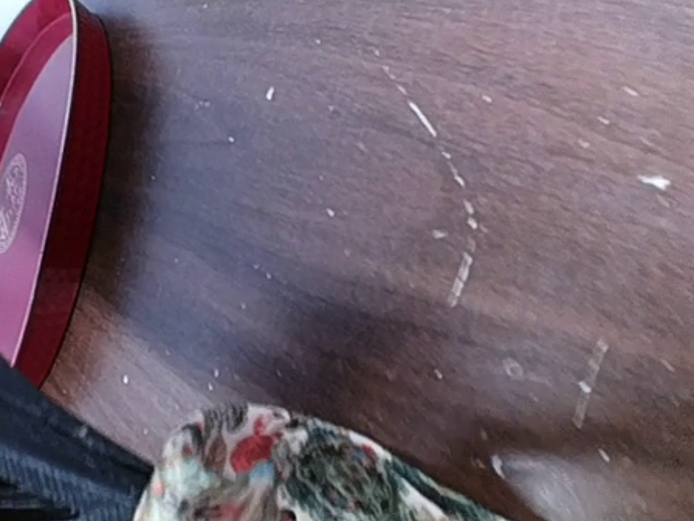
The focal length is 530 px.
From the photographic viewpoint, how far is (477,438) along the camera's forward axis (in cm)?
11.3

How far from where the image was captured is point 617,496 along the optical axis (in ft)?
0.303

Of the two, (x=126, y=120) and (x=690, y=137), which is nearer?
(x=690, y=137)

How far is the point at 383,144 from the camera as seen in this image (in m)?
0.140

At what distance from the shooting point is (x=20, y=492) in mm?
96

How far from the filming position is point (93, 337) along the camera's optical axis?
0.218m

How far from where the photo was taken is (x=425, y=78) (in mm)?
134

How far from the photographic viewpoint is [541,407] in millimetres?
106

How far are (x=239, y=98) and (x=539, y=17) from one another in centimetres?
10.7

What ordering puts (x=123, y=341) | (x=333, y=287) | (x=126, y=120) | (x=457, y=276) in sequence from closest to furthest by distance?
(x=457, y=276) < (x=333, y=287) < (x=123, y=341) < (x=126, y=120)

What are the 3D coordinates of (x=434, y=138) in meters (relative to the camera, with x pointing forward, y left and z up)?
(0.130, -0.022, 0.031)

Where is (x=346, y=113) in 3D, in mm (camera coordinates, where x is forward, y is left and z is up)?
(149, 0, 42)

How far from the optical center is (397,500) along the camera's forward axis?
0.375 ft

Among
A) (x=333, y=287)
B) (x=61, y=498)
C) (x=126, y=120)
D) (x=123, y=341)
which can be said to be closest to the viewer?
(x=61, y=498)

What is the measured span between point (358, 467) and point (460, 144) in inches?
3.27

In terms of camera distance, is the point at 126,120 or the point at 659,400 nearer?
the point at 659,400

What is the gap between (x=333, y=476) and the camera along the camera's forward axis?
0.123 m

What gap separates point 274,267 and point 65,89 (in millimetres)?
231

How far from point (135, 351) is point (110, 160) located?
9.5 cm

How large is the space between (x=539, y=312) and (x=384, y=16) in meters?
0.095

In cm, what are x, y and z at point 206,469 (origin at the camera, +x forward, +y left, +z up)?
(9.1, 2.6, -3.9)

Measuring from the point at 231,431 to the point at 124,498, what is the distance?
0.026 metres

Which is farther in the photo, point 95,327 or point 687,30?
point 95,327
